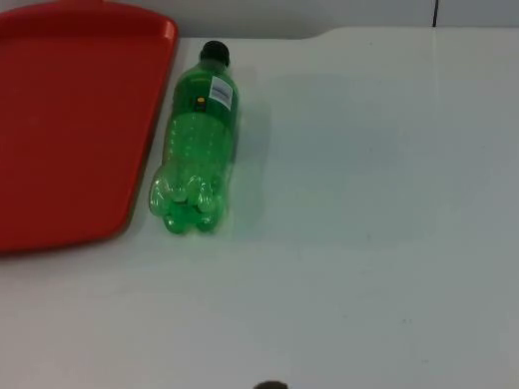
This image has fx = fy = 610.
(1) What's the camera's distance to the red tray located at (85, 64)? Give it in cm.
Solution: It's roughly 68.0 cm from the lens.
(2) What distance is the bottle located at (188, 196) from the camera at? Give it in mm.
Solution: 487 mm or so.
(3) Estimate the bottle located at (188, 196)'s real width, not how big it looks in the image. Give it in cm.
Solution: Looks like 5.8 cm.
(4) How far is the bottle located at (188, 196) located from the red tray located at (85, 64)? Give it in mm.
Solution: That's roughly 297 mm.
